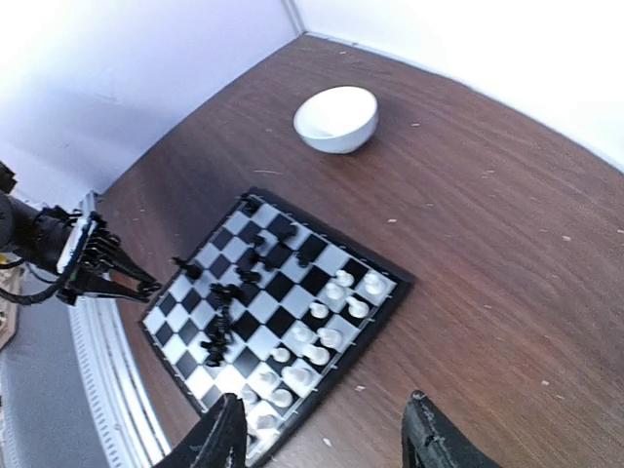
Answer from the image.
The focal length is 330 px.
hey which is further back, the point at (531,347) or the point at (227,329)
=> the point at (227,329)
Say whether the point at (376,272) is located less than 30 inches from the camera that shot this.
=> yes
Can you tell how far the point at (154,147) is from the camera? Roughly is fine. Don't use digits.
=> twenty-eight inches
